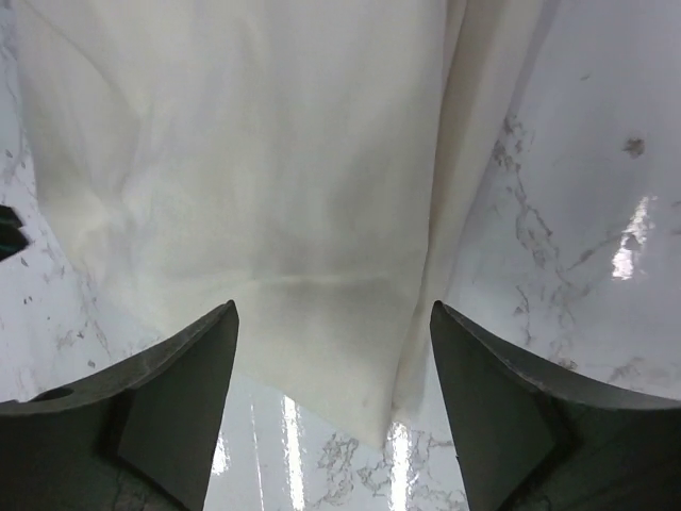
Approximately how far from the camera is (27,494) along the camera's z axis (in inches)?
2.15

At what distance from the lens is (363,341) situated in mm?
183

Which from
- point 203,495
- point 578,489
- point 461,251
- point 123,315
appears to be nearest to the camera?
point 578,489

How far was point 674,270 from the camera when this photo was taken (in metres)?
0.133

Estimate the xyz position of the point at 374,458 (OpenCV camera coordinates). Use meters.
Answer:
(0.018, 0.105, 0.216)

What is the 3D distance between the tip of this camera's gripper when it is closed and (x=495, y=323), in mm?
67

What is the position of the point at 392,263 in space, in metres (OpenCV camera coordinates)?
(0.022, 0.003, 0.169)

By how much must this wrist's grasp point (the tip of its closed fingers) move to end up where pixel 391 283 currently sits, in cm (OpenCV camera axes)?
(2.4, -1.0, 2.4)

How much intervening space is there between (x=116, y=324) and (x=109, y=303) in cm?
1.6

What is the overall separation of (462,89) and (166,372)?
0.435 ft

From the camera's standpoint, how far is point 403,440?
0.203 m

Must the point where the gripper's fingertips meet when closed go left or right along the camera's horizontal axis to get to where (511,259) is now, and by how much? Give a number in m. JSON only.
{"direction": "right", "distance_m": 0.067}

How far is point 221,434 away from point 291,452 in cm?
5.7

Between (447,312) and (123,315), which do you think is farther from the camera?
(123,315)

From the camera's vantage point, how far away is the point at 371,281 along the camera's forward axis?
17.5 cm

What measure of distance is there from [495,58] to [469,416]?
11.7 cm

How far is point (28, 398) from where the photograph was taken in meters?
0.419

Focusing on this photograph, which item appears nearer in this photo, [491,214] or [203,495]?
[203,495]

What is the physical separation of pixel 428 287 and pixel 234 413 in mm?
160

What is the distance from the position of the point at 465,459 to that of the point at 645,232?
0.306 ft

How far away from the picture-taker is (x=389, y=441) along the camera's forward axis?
0.207 meters

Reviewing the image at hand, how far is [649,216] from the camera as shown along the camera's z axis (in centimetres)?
13.2

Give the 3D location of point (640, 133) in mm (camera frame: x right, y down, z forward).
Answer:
(94, -38, 128)

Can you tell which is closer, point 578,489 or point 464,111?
point 578,489

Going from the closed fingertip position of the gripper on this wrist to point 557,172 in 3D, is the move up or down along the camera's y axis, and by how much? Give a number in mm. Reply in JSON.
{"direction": "up", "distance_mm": 49}

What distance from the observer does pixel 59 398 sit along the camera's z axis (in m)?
0.071

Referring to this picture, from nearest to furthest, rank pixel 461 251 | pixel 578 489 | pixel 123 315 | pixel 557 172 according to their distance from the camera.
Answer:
pixel 578 489 → pixel 557 172 → pixel 461 251 → pixel 123 315
